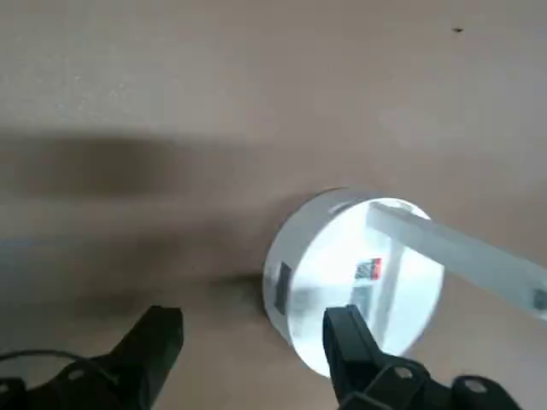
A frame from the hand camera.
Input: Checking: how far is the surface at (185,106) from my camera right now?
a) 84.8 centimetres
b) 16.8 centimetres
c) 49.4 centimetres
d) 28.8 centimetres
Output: b)
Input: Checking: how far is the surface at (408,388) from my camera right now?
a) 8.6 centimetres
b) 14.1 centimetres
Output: a)
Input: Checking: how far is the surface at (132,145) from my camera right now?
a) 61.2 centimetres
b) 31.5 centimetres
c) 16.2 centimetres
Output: c)
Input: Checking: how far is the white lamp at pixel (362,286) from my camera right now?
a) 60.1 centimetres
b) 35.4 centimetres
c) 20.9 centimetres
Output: c)
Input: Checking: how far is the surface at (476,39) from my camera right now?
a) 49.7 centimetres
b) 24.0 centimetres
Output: b)
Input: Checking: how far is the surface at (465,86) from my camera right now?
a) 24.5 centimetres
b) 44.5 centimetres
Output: a)
